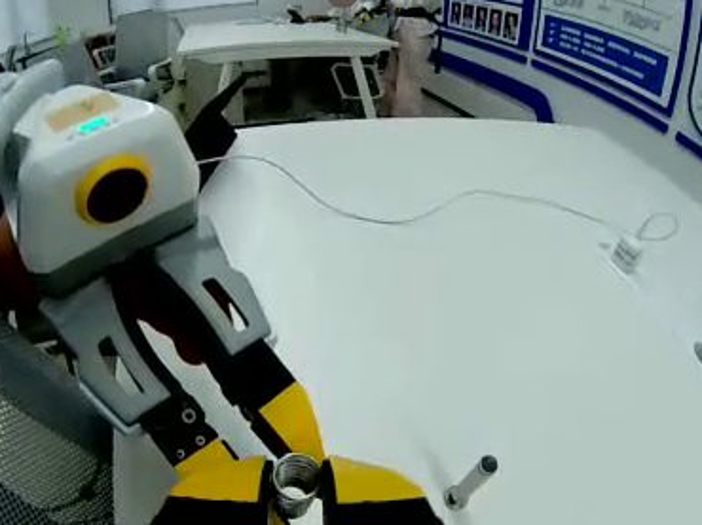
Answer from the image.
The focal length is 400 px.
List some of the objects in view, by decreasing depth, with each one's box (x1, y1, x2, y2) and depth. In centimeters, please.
- gray mesh chair: [114, 9, 182, 80], 240.7 cm
- gray chair: [101, 9, 182, 100], 240.5 cm
- gray chair: [47, 40, 102, 87], 183.9 cm
- white table: [176, 19, 397, 118], 180.2 cm

